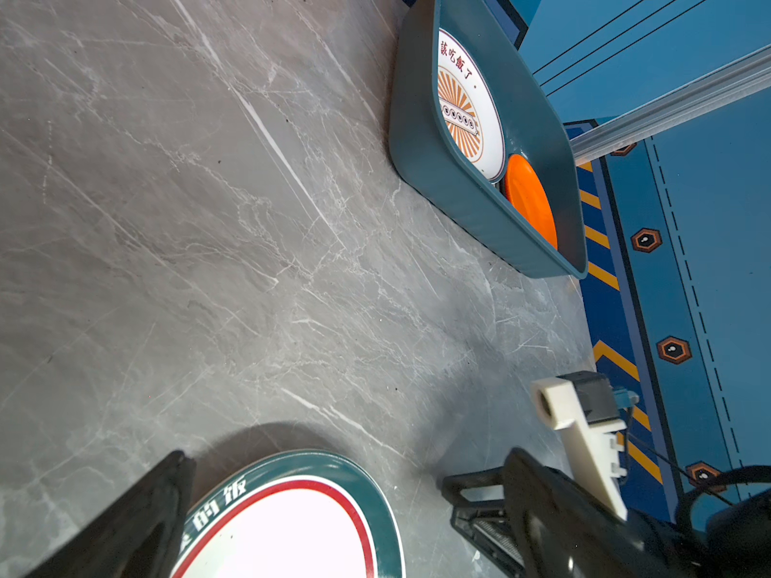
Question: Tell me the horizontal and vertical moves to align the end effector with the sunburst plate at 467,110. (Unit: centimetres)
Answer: 15.3 centimeters right / 8.8 centimeters up

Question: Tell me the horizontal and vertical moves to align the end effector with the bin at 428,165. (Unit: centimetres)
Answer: 7.6 centimeters right / 4.6 centimeters up

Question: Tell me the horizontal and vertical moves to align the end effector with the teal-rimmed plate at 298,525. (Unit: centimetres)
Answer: 2.9 centimeters left / 12.3 centimeters down

